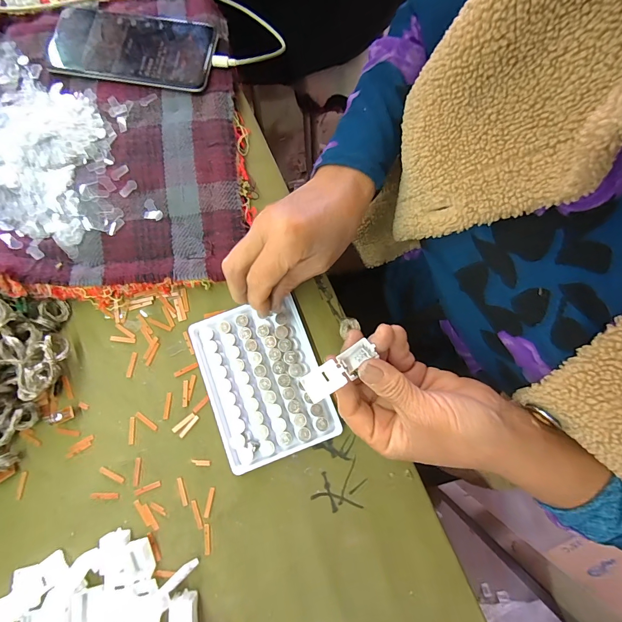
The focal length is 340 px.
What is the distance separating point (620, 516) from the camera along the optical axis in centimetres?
21.9

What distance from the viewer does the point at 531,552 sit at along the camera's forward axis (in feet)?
1.662

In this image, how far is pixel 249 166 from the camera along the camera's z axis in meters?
0.328

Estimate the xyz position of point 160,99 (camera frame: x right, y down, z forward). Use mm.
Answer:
(-147, -206, 328)

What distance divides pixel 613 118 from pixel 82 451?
40.1cm

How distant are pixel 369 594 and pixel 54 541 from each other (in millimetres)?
250

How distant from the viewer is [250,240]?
235 millimetres

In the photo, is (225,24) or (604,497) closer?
(604,497)

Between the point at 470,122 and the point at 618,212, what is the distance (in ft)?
0.333

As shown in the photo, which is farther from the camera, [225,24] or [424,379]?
[225,24]

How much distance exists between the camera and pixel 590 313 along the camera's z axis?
0.210m

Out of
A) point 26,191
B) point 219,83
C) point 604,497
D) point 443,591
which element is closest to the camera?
point 604,497

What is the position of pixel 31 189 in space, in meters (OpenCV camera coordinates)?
(-0.253, -0.110, 0.306)

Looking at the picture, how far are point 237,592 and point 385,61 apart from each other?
45.7 cm

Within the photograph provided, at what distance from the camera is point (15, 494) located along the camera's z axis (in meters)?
0.278

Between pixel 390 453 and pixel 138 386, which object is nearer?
pixel 390 453

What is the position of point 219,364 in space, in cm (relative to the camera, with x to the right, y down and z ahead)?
(-7.7, 4.5, 28.4)

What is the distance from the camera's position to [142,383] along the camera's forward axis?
0.291 m

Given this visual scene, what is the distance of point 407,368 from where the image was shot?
0.843 ft

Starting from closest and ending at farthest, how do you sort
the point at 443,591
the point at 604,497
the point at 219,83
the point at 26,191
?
the point at 604,497
the point at 443,591
the point at 26,191
the point at 219,83

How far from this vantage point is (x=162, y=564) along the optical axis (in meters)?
0.263

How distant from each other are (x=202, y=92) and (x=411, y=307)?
31.0cm
